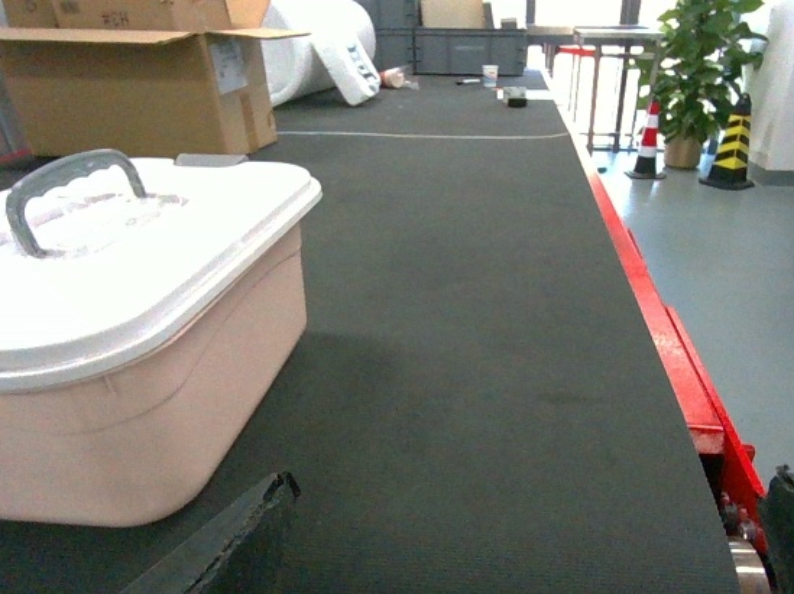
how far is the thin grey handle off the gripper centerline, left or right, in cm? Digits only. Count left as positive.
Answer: 27.9
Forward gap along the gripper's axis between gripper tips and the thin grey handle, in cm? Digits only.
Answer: 29.3
